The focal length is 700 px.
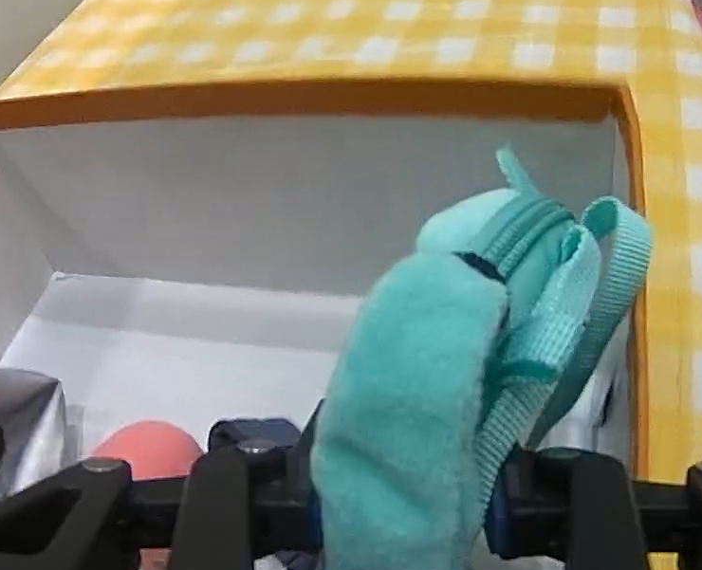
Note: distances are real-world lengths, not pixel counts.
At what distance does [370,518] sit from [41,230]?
12.24 inches

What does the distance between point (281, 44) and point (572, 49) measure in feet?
0.722

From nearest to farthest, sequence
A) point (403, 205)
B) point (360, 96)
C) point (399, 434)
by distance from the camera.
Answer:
point (399, 434)
point (360, 96)
point (403, 205)

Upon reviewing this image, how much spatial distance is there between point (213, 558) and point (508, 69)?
1.391 ft

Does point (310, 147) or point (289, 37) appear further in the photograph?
point (289, 37)

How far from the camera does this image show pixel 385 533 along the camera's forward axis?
91 mm

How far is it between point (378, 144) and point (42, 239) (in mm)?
204

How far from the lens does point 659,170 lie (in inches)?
13.68

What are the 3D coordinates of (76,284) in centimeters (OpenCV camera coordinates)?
(-14.9, 0.1, 36.6)

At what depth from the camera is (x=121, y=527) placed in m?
0.085

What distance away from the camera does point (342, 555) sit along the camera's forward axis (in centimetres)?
9.3

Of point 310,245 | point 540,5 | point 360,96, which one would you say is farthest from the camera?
point 540,5

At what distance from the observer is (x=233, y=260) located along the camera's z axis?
0.325 meters

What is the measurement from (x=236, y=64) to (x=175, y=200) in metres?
0.250

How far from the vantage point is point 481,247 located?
0.109 metres

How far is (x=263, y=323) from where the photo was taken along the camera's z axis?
32.4 centimetres

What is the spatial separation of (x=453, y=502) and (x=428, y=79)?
17.1 centimetres

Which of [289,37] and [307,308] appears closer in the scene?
[307,308]

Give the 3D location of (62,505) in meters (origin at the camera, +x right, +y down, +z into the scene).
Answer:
(-0.038, 0.029, 0.085)

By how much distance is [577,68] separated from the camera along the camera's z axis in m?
0.430

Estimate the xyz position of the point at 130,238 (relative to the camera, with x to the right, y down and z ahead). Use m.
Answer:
(-0.107, -0.022, 0.334)

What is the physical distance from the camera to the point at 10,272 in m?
0.344

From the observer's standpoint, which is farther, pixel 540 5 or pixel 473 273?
pixel 540 5
